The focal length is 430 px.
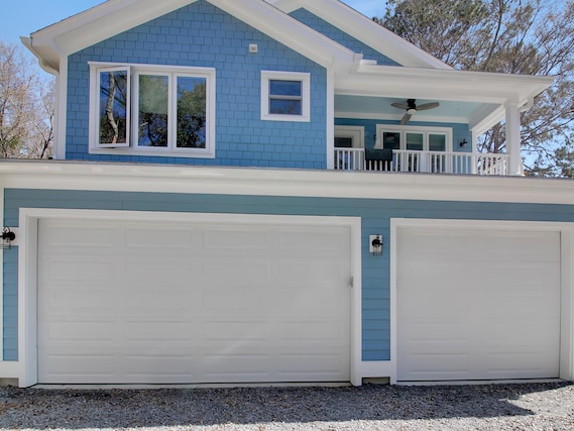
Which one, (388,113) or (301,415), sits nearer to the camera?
(301,415)

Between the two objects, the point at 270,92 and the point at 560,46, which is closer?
the point at 270,92

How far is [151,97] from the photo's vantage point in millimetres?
6477

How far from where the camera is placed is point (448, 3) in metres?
15.1

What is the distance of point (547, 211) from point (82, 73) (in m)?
7.12

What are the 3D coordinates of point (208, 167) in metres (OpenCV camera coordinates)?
(-0.99, -0.61, 5.43)

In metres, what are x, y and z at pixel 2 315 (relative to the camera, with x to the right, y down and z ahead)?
(-3.60, 1.26, 5.48)

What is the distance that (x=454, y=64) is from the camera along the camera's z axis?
1574 centimetres

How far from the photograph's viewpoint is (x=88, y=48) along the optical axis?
6447 mm

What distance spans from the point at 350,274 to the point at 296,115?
2.53 m

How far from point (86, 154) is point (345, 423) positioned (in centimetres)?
497

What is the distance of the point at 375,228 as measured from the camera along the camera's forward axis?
600cm

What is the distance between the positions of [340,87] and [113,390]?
5747 millimetres

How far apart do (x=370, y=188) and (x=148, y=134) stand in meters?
3.35

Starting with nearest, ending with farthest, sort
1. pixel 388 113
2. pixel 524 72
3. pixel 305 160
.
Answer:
1. pixel 305 160
2. pixel 388 113
3. pixel 524 72

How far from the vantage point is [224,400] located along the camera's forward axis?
5.18 meters

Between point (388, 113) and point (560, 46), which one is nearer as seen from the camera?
point (388, 113)

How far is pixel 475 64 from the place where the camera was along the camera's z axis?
50.8ft

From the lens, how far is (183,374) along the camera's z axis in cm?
581

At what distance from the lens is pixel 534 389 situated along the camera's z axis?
582 cm

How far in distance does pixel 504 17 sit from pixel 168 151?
1470 centimetres

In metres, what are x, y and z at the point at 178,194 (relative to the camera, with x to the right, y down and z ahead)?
(-1.46, -0.29, 5.79)

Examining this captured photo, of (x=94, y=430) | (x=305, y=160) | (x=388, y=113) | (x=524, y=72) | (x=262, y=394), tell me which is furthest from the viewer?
(x=524, y=72)
